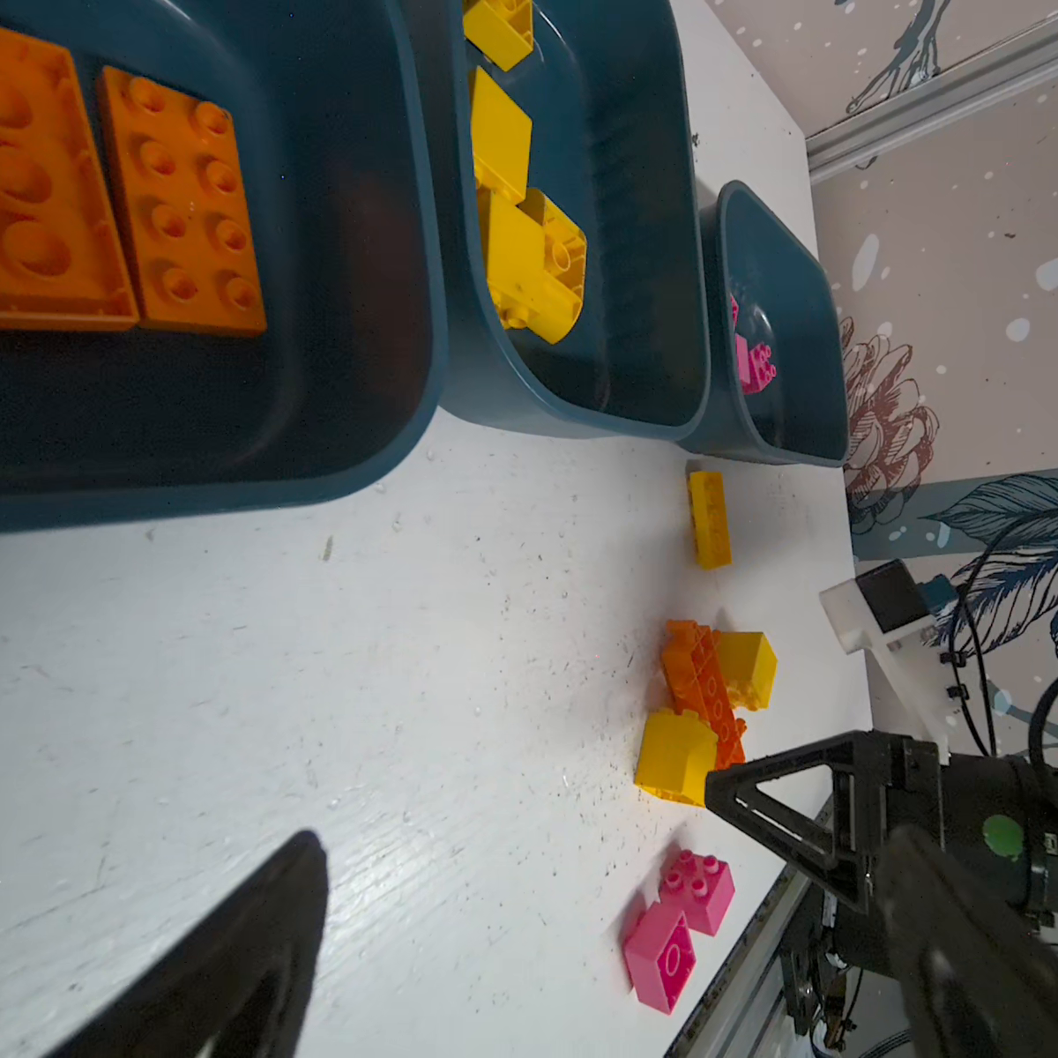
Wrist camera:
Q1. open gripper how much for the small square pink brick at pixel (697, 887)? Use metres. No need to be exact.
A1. Close to 0.04 m.

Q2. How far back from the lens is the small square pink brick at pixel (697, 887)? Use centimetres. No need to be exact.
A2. Somewhere near 34 cm.

